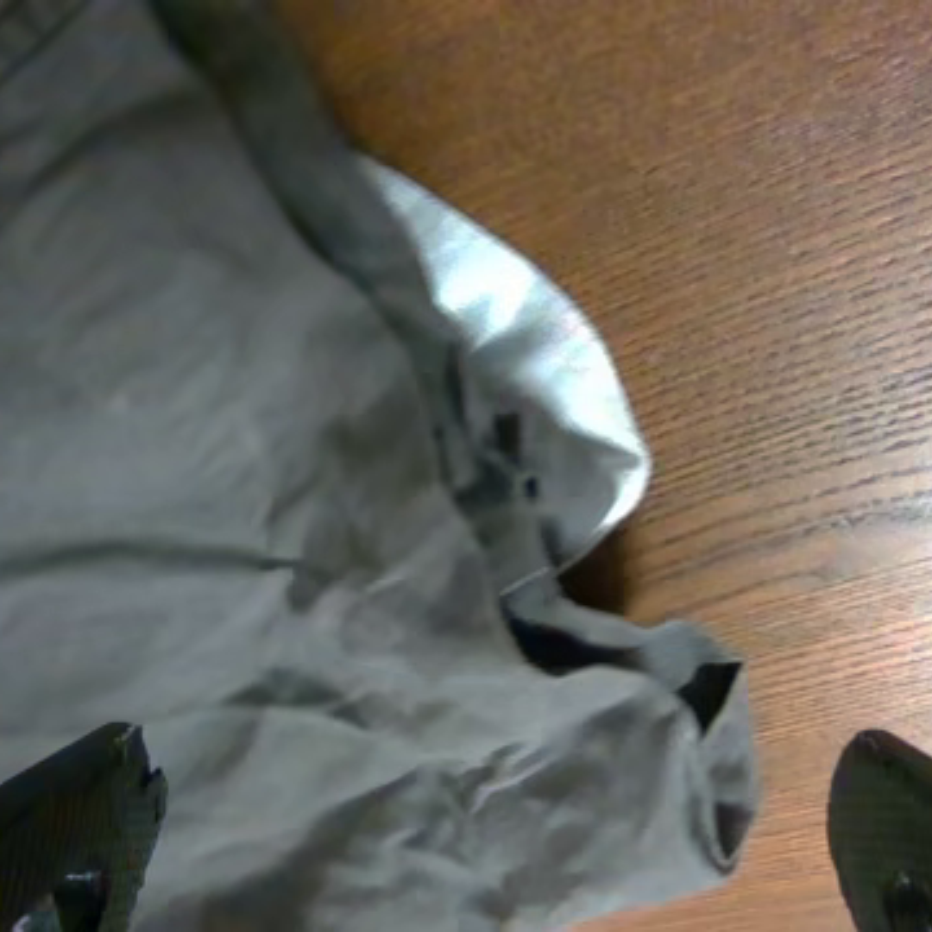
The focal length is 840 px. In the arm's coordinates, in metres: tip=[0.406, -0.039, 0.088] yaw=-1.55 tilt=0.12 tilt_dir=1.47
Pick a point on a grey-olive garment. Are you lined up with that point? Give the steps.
Grey-olive garment: at (99, 480)
Going straight down, the gripper lands at: (547, 454)
Offset right in the image ≈ -0.102 m
Offset up in the image ≈ -0.011 m
Image right, in the arm's axes = (cos(yaw), sin(yaw)) = (cos(-1.55), sin(-1.55)) = (0.021, -1.000)
Image up, in the arm's axes = (-sin(yaw), cos(yaw)) = (1.000, 0.021)
Move = offset right × image right + offset up × image up = -0.102 × (0.021, -1.000) + (-0.011) × (1.000, 0.021) = (-0.013, 0.102) m
Target = tip + move = (0.406, -0.039) + (-0.013, 0.102) = (0.393, 0.063) m
Length of the move = √((-0.013)² + 0.102²) = 0.103 m
Lined up (within 0.02 m)? 0.103 ≥ 0.02, so no
